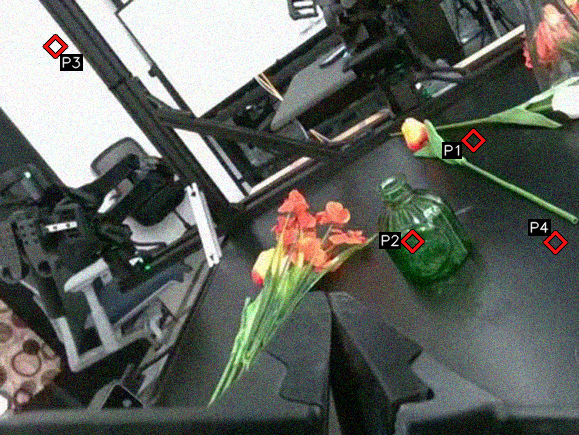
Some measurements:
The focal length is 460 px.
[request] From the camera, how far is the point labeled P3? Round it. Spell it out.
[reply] two hundred eighty-nine centimetres
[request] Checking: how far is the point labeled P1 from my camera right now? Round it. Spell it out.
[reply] fifty-four centimetres
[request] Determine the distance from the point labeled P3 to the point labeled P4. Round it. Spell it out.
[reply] three hundred twenty-three centimetres
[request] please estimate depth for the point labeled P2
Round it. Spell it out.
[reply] thirty-six centimetres
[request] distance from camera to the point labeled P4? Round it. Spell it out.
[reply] thirty-three centimetres
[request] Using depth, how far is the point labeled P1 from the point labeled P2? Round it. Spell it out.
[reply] twenty-four centimetres
